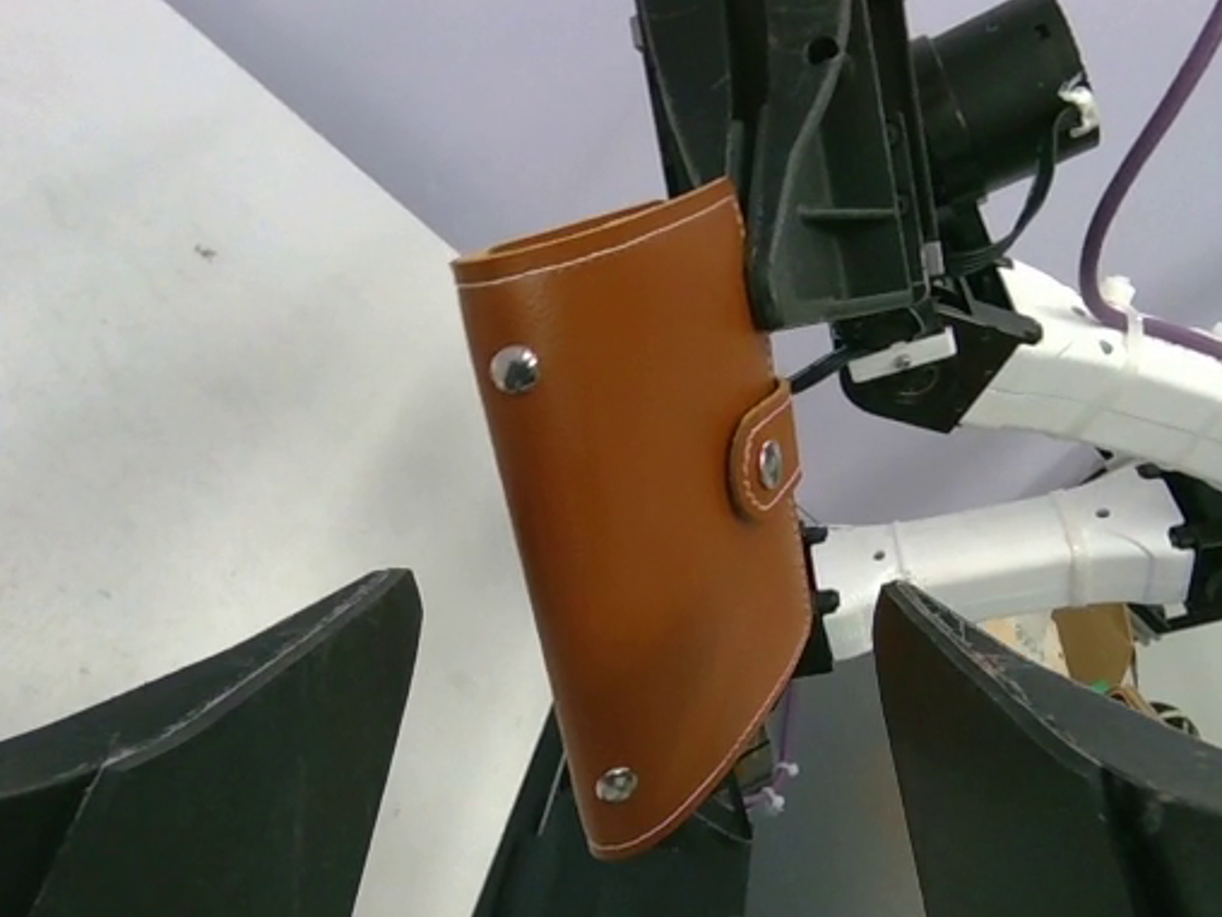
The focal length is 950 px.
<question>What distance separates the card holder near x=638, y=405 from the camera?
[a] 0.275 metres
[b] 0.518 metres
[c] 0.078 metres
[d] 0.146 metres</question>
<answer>d</answer>
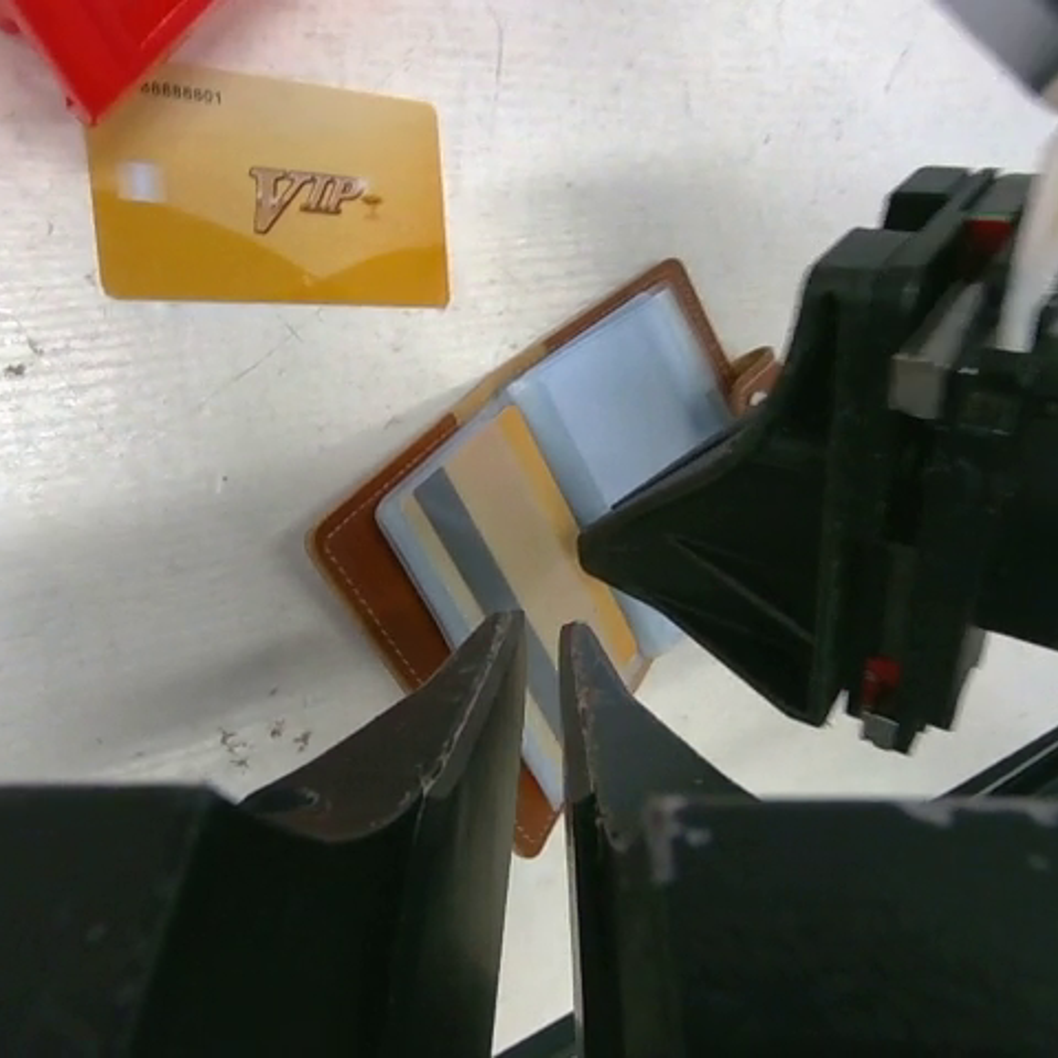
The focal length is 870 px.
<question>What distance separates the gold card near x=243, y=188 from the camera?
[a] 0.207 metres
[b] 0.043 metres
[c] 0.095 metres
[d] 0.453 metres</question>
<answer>a</answer>
